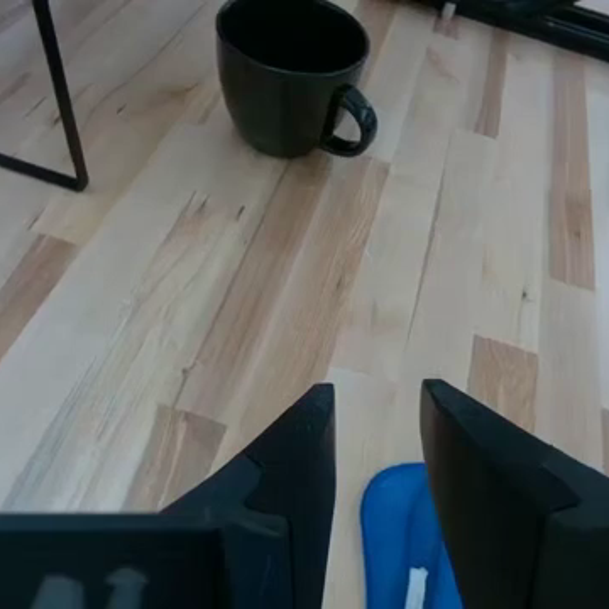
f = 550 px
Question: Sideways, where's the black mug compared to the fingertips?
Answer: 38 mm to the left

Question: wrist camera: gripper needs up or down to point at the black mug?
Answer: up

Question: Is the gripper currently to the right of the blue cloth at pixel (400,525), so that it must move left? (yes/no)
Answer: no

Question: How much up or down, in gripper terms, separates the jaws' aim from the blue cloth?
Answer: 148 mm down

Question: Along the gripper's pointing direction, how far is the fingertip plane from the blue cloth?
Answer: 134 mm

